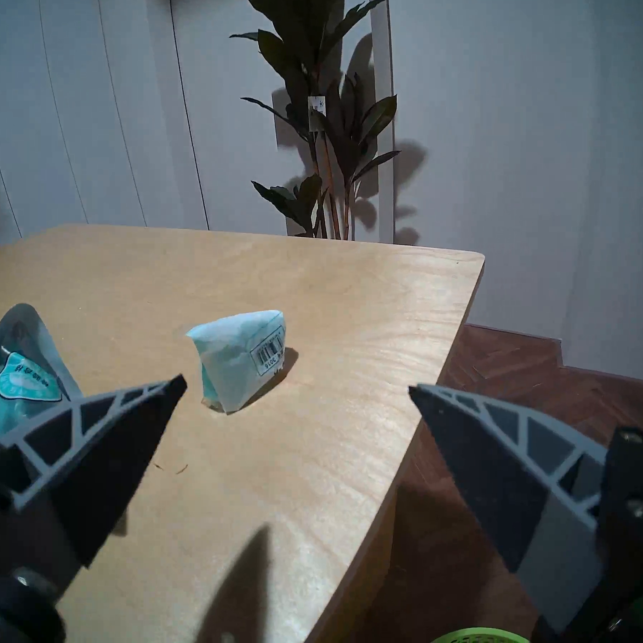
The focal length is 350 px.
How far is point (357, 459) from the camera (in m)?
0.182
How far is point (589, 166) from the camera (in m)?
1.110
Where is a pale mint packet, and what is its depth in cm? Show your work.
Pixel: (244, 360)
Edges: (232, 316), (254, 396)
Size in the image = √((254 - 232)² + (396 - 316)²) = 83 px
Actual size ≈ 5.5 cm
Depth = focal length · actual size / size in the image = 350 · 5.5 / 83 = 23.2 cm
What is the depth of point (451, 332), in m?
0.282
